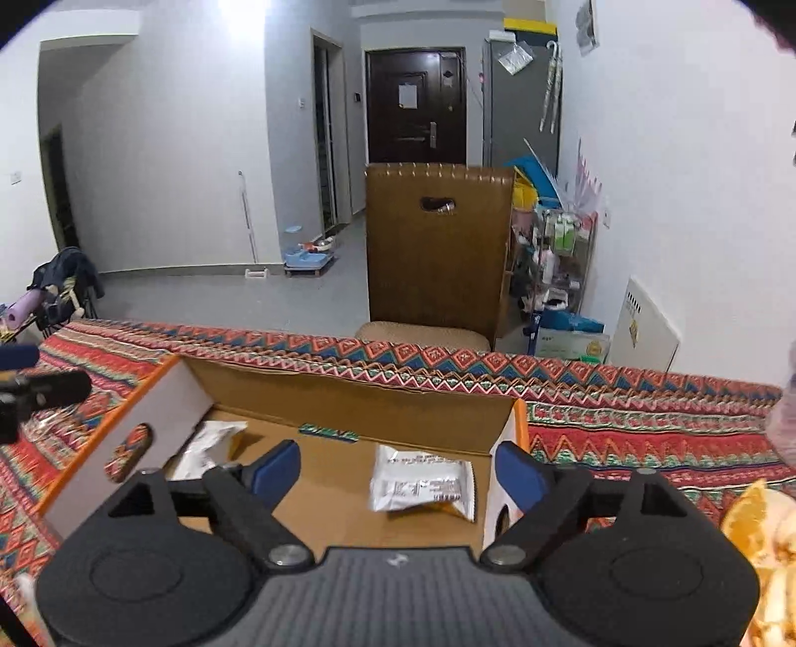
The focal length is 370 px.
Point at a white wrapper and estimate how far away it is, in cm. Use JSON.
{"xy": [407, 479], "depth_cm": 27.0}
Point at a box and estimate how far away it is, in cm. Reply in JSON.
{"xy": [562, 344], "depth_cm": 134.3}
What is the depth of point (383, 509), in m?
0.249
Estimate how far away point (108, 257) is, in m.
2.865
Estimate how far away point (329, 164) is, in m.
3.210
